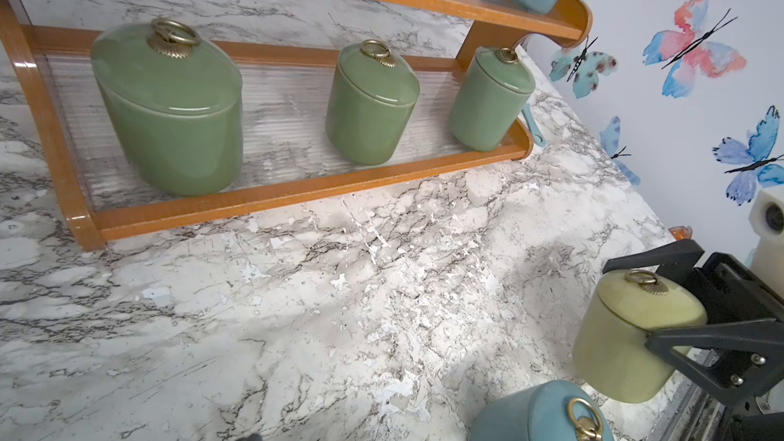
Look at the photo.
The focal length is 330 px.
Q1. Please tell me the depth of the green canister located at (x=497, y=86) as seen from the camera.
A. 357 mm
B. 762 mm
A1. A.

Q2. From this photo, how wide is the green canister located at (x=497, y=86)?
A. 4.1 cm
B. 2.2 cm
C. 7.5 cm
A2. C.

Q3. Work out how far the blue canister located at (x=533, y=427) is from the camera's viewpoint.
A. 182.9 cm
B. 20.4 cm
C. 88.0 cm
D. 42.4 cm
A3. B.

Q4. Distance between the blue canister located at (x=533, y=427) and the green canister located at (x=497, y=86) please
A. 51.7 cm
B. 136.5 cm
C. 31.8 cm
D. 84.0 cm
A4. C.

